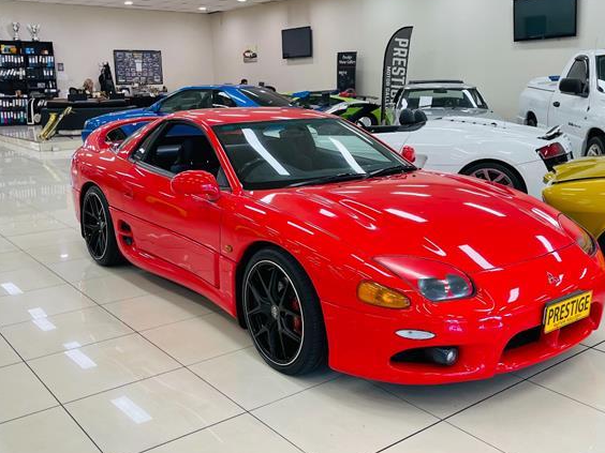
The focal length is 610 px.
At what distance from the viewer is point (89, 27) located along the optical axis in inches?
807

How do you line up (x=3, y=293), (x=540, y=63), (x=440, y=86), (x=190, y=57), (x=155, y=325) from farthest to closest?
(x=190, y=57), (x=540, y=63), (x=440, y=86), (x=3, y=293), (x=155, y=325)

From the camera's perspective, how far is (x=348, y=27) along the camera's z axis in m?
16.9

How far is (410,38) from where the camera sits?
13.6m

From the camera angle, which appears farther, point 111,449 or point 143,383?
point 143,383

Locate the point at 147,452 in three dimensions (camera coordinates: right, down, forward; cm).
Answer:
(-55, 80, 224)

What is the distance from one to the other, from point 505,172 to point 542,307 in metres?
2.84

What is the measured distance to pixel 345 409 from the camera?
2.47 meters

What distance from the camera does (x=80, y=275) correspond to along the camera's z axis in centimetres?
433

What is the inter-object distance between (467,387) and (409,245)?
0.69 meters

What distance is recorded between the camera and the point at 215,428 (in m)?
2.37

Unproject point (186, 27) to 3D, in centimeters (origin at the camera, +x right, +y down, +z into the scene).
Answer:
(-427, -735, 2263)

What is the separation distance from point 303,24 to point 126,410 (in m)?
17.4

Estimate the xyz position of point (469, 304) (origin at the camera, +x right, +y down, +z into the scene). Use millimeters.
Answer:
(612, 286, 2224)

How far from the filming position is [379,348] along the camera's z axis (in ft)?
7.56

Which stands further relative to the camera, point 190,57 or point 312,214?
point 190,57

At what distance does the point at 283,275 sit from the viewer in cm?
263

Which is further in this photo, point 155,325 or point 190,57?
point 190,57

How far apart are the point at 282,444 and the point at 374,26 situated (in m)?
15.2

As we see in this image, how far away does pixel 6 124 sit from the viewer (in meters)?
19.6

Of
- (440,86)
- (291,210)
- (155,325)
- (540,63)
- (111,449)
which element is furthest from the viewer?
(540,63)

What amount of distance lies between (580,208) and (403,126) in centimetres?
227

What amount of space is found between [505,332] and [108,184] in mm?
2809
